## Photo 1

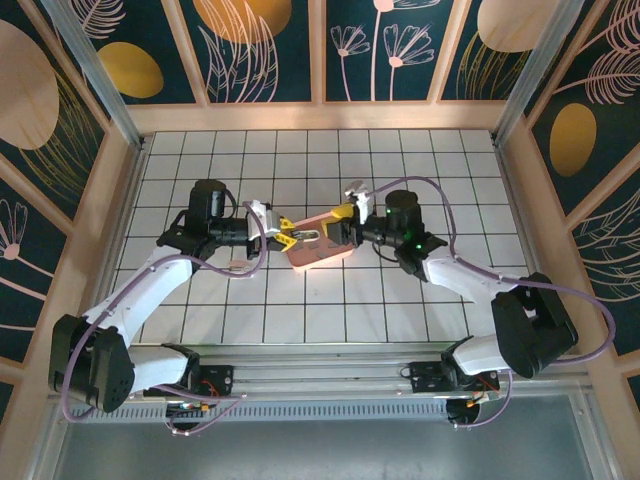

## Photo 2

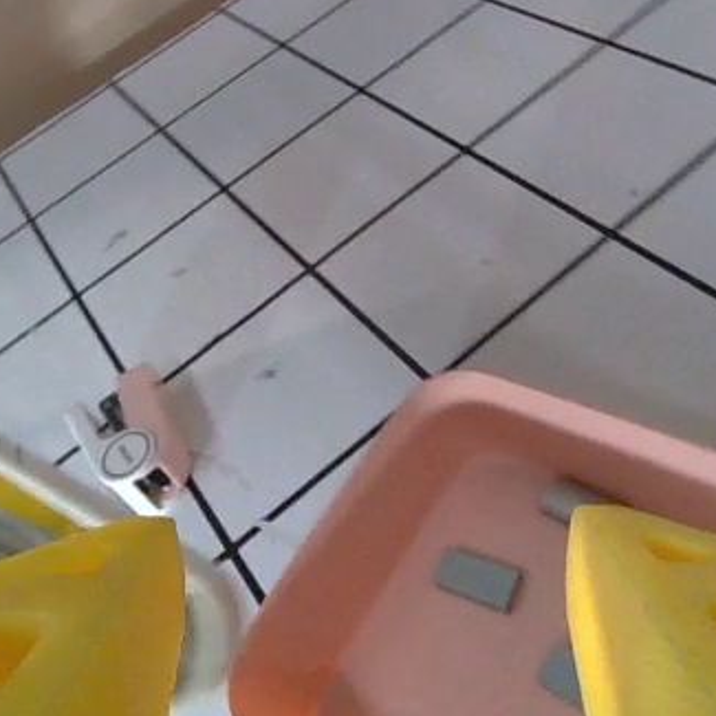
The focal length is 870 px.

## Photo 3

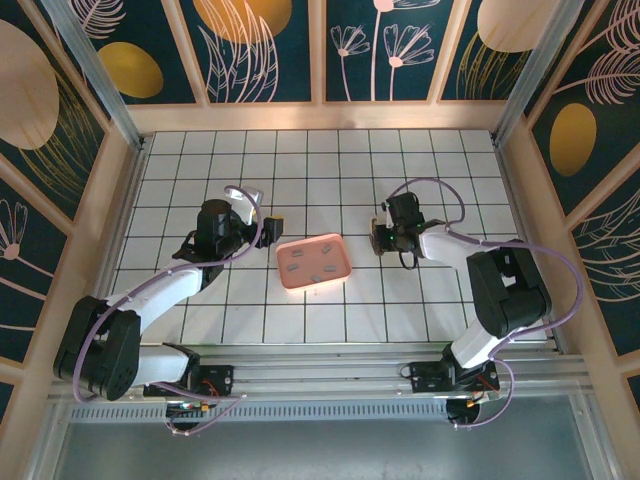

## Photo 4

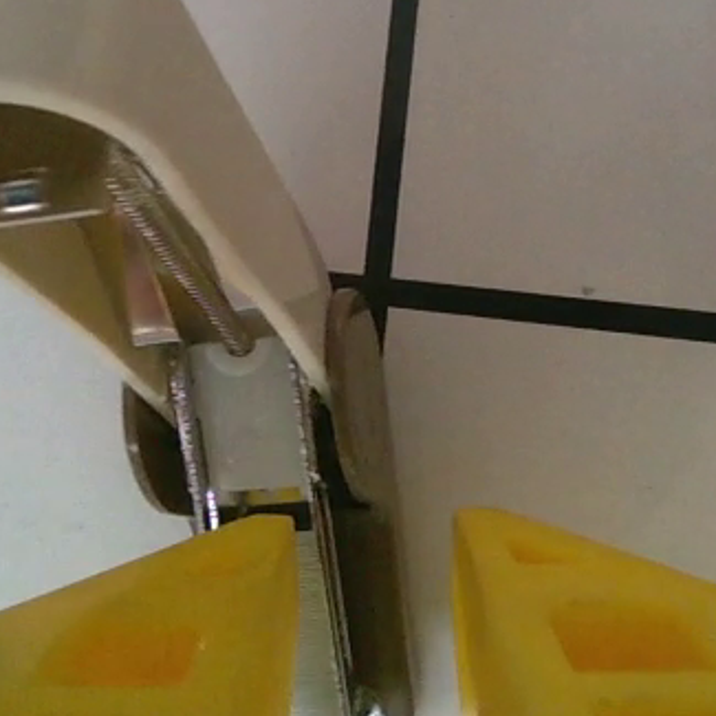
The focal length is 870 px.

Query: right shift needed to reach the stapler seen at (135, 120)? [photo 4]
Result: No.
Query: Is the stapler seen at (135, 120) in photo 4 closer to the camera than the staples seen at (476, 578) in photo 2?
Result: Yes.
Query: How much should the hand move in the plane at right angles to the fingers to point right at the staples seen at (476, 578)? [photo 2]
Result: Right: 3.8 cm, then down: 15.2 cm.
